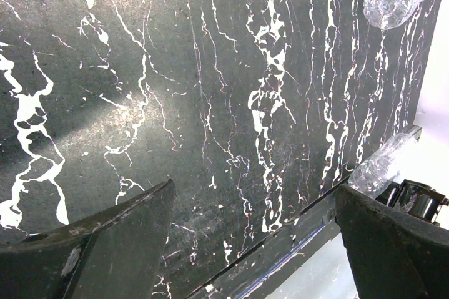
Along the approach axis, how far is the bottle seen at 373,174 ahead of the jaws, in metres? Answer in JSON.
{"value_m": 0.212}

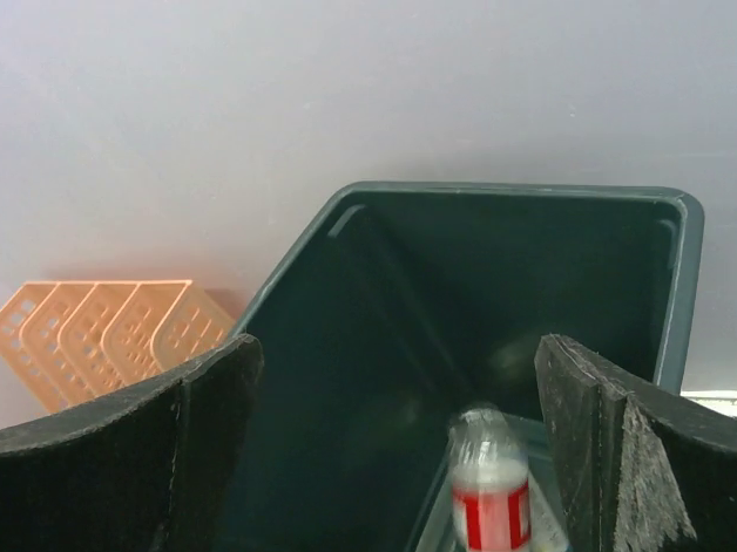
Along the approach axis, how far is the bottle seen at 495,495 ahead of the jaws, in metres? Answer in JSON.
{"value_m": 0.054}

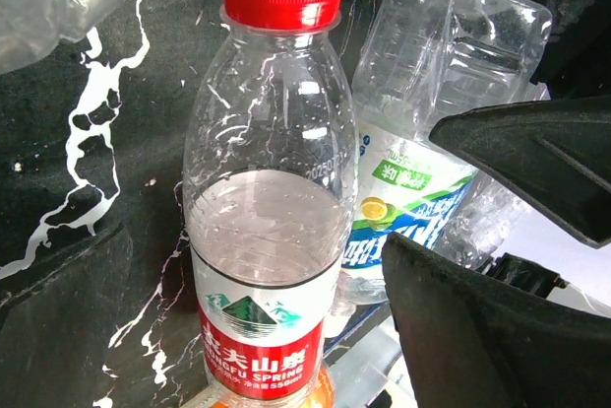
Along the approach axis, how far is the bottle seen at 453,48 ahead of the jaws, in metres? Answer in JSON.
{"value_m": 0.076}

